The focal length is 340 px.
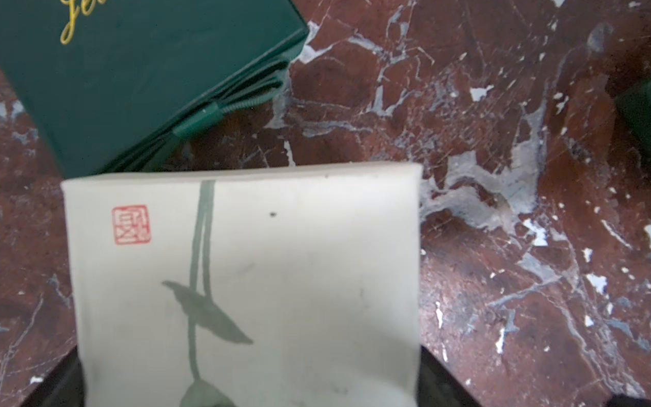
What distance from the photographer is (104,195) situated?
75mm

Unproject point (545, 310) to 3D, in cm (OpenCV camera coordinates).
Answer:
(8.7, 4.0, 16.5)

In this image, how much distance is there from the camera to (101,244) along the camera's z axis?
0.249 ft

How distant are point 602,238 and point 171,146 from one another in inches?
6.84

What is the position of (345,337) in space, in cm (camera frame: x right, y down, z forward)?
(0.4, 3.0, 9.0)

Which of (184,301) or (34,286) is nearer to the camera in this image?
(184,301)

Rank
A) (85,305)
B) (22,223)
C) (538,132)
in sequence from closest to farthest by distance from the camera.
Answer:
(85,305)
(22,223)
(538,132)

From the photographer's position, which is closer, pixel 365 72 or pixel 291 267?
pixel 291 267

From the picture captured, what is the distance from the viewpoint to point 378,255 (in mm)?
88

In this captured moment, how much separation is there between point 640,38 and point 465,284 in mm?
117

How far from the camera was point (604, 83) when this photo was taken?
0.522 feet

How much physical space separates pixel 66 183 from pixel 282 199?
0.05 metres

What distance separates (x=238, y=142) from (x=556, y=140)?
0.13 m

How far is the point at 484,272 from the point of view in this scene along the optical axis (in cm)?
15.8

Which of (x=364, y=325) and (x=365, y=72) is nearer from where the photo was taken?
(x=364, y=325)

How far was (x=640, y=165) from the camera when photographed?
0.543 ft

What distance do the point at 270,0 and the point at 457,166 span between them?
0.316 feet

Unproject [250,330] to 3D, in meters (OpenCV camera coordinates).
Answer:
(-0.019, 0.029, 0.085)

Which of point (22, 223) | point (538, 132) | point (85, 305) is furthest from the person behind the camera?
point (538, 132)

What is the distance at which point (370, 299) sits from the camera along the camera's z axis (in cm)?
8.9

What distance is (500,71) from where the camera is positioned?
0.15 m

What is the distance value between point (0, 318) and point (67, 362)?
0.263 feet

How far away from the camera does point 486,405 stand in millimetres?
164
